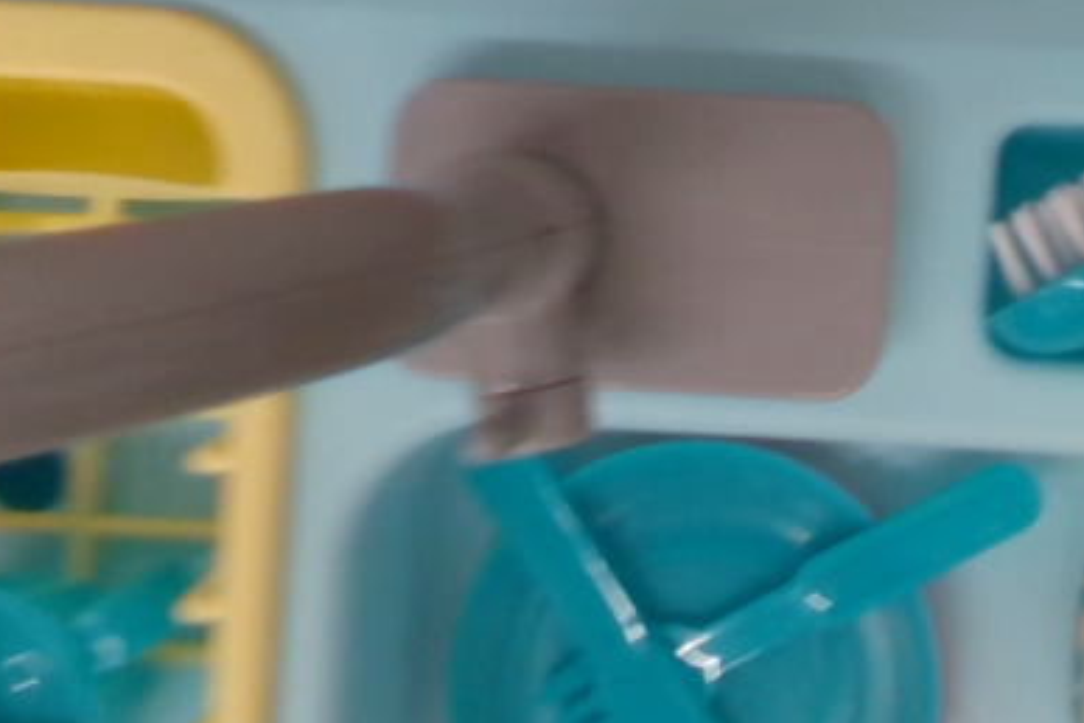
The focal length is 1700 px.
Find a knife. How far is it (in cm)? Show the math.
Location: (609, 659)
Edge pixels: (600, 684), (662, 642)
Apparent span = √((662 - 600)² + (684 - 642)²) = 75 px
Actual span ≈ 1.5 cm
Distance = focal length · actual span / apparent span = 1700 · 1.5 / 75 = 34.0 cm
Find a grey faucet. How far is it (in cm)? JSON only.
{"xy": [149, 309], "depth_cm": 14.3}
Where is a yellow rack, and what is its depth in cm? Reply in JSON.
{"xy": [63, 130], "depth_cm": 31.9}
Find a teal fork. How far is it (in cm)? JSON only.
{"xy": [878, 561], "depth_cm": 33.9}
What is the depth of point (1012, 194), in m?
0.298
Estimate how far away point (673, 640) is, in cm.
34.6
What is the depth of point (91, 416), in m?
0.141
